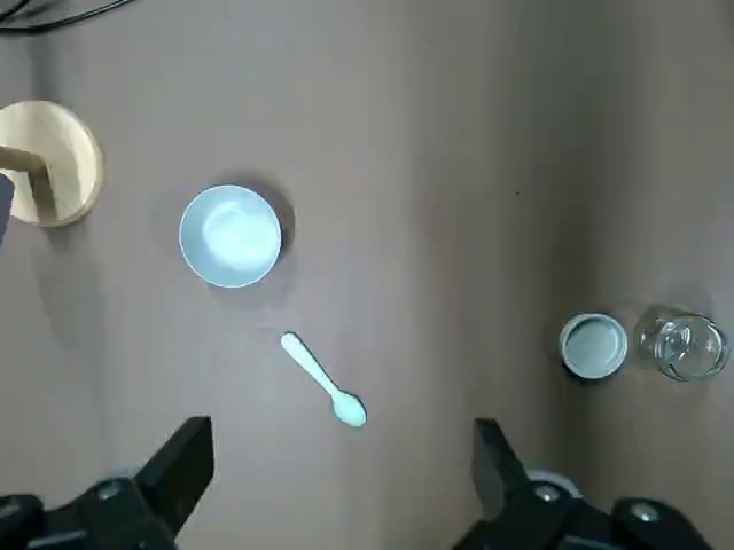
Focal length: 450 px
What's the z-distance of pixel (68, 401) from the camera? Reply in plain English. The distance from the camera to pixel (68, 401) is 594 mm.
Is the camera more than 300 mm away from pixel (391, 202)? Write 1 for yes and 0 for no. 1
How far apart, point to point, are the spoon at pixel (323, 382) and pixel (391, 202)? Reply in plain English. Measured in 3D, the distance from the spoon at pixel (323, 382) to pixel (391, 202) is 251 mm.
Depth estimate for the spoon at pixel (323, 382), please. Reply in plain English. Relative to the camera, the spoon at pixel (323, 382) sits at a depth of 588 mm.
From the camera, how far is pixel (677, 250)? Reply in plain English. The distance between the lens and pixel (677, 250) is 572 mm.
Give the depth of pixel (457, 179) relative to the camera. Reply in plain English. The distance between the lens and pixel (457, 179) is 560 mm.
